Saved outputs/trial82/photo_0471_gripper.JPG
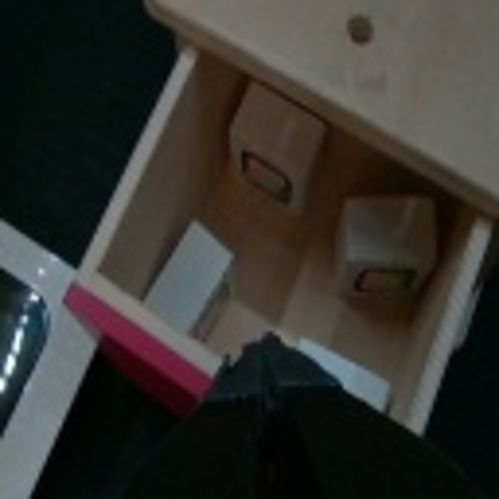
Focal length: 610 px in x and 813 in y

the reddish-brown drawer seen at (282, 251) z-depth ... 27.5 centimeters.
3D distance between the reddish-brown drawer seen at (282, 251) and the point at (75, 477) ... 11.5 centimeters.
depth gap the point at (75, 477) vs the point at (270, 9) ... 5.7 centimeters.
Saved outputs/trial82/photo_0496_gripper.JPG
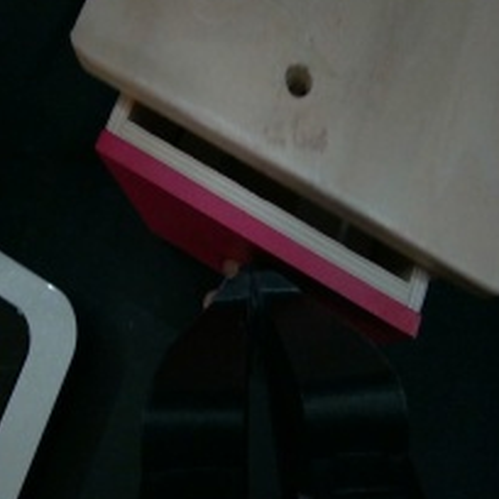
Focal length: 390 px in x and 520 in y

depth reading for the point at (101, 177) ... 19.7 centimeters.
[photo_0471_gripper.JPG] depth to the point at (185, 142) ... 22.4 centimeters.
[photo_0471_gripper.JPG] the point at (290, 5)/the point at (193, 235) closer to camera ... The point at (290, 5).
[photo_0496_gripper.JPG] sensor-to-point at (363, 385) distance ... 7.7 centimeters.
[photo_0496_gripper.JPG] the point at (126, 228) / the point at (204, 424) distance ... 13.7 centimeters.
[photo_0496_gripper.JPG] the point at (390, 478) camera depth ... 7.3 centimeters.
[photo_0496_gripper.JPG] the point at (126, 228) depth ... 19.3 centimeters.
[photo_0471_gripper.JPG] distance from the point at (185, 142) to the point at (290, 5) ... 5.4 centimeters.
